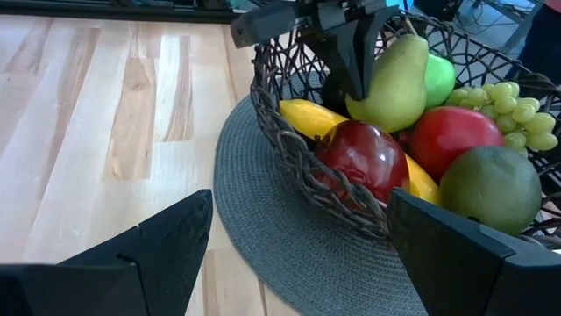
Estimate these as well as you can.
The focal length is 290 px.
Query: Which way, left or right in the image, would the fruit at (489, 183) be shoved if the pear at (390, 110) were pushed straight into it?
Result: right
Query: Poking the pear at (390, 110) so it moves away from the image's vertical centre line: right or left side?
Result: left
